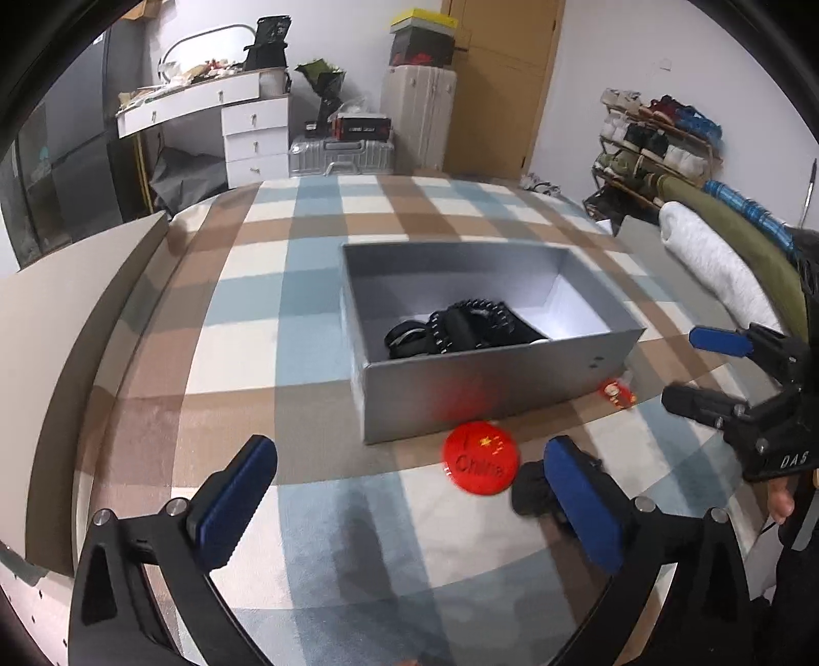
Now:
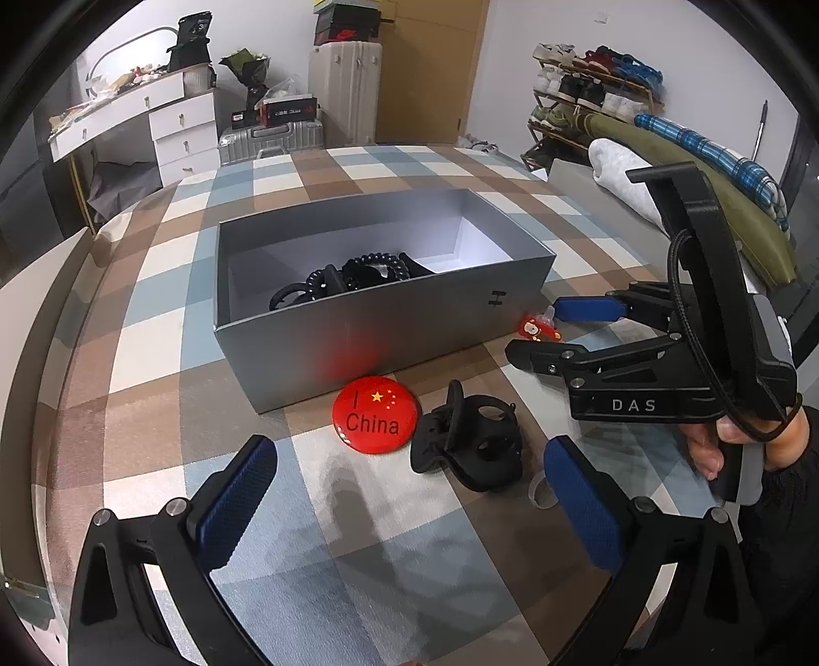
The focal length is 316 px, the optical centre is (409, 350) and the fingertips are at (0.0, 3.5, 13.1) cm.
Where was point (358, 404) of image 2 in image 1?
[468, 447]
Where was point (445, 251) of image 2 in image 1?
[537, 304]
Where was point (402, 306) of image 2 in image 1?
[522, 365]
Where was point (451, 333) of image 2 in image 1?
[551, 390]
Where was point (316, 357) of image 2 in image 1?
[440, 401]
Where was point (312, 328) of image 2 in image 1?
[452, 377]
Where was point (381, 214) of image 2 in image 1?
[487, 263]
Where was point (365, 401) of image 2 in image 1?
[474, 445]
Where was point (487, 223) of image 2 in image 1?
[583, 286]
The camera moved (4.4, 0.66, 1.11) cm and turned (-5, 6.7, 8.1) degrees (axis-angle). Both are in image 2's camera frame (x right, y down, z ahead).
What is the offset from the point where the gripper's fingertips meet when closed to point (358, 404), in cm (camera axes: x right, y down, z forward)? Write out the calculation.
Match in image 1: (468, 447)
Lens distortion: small
Corrected for the turn = (468, 447) rotated by (5, -6.7, -8.1) degrees = (440, 410)
Parallax in x = 440 - 358 = 82 px
Pixels from centre = 440 - 409 = 31 px
Depth = (focal length · move right - pixels from centre · move ahead) / parallax = (316 · 4.4 - 31 · 1.11) / 82 = (1390.4 - 34.41) / 82 = 1355.99 / 82 = 16.5 cm
Right of the camera = (x - centre x) · depth / focal length = (358 - 409) · 16.5 / 316 = -2.7 cm
Down from the camera = (y - centre y) · depth / focal length = (404 - 350) · 16.5 / 316 = 2.8 cm
From the fingertips = (right, down, depth) - fingertips = (-2.7, 2.8, 16.5) - (0.0, 3.5, 13.1) = (-2.7, -0.7, 3.4) cm
Between the fingers? no
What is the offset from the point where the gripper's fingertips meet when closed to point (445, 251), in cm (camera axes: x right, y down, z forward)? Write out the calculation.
Match in image 1: (537, 304)
Lens distortion: too large to triangulate
Depth by eye ≈ 25.8 cm
Right of the camera ≈ 3.0 cm
Down from the camera ≈ -8.4 cm
From the fingertips = (right, down, depth) - fingertips = (3.0, -8.4, 25.8) - (0.0, 3.5, 13.1) = (3.0, -11.9, 12.7) cm
Between the fingers? no
